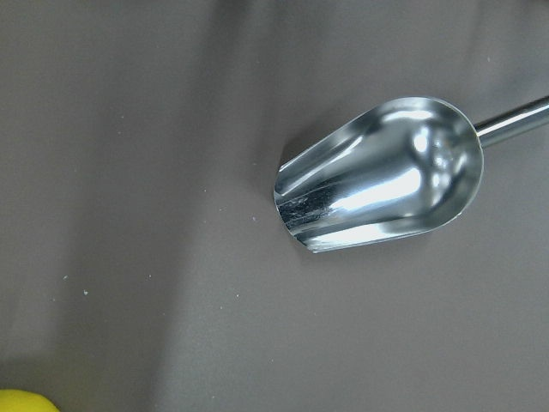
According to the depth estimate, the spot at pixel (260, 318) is 318mm from the camera.
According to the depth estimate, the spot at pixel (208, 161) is 305mm from the camera.
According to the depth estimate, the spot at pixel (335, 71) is 306mm from the camera.
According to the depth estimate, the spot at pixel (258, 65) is 302mm from the camera.
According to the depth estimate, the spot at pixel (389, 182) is 294mm from the camera.
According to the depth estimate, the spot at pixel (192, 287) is 312mm from the camera.
